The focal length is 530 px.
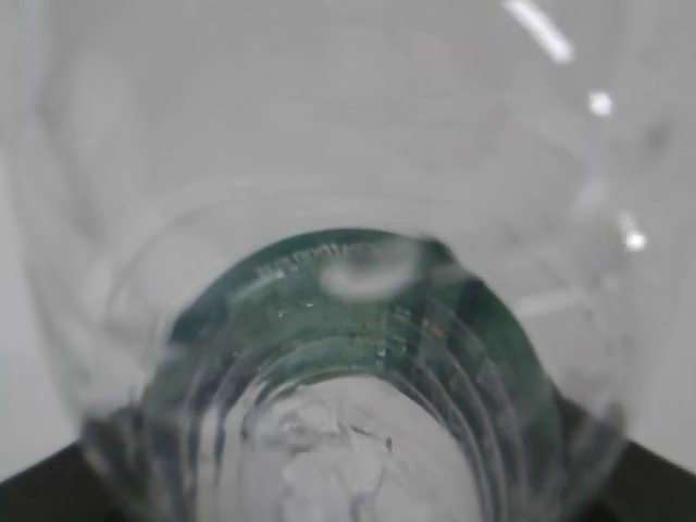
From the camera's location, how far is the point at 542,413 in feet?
0.276

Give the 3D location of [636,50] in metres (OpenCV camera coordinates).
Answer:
(0.189, -0.126, 0.356)

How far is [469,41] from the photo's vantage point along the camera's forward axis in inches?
13.67

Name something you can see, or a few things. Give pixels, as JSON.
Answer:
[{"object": "bottle", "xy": [348, 326]}]

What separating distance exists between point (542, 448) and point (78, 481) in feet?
0.215

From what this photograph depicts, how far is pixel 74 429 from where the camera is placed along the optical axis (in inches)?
13.15

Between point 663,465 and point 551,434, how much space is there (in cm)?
1.4

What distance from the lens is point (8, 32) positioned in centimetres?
30.9

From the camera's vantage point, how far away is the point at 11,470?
286 mm

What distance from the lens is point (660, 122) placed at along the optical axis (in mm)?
354

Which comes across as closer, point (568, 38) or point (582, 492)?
point (582, 492)

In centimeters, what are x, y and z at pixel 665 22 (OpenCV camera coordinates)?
(20.9, -14.6, 35.8)

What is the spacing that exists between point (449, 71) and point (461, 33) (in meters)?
0.027

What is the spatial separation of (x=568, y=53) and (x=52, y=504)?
37.6 cm

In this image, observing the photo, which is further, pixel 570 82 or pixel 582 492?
pixel 570 82

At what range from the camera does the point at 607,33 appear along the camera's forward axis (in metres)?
0.356

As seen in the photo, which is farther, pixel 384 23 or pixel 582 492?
pixel 384 23

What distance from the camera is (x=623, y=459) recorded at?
0.243 ft
